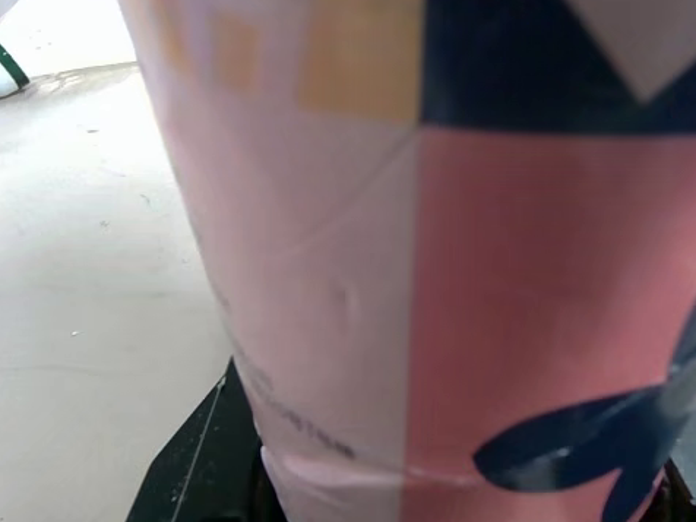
Operator: Which is nearer in depth, point (199,60) or point (65,377)?
Robot: It's point (199,60).
Operator: Work out how far point (379,16) is from the camera's viewpoint. Use centimeters. A rough figure will do.
Robot: Point (379,16) sits about 4 cm away.
Operator: what depth is point (670,370) at
Use centimeters. A rough figure will do.
Robot: 5 cm or so.
Operator: I'm checking: point (160,379) further than 20 cm from the camera? Return a boolean.
Robot: False
Operator: Point (8,421): more than 30 cm from the lens or not? Return a boolean.
Robot: False
Operator: What depth would a depth sensor at the camera report for point (27,473) (centimeters)? A rough figure will do.
Robot: Somewhere near 11 cm.
